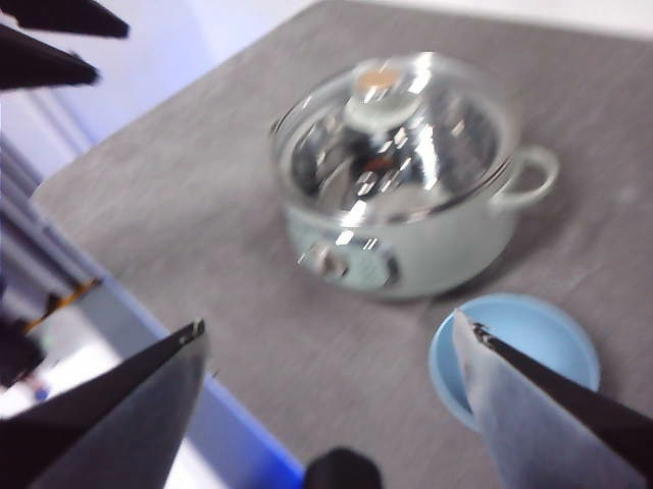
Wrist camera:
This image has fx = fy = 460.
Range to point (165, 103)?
0.870 metres

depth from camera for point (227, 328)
0.506 metres

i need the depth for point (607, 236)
0.472 metres

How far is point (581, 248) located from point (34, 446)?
0.501 metres

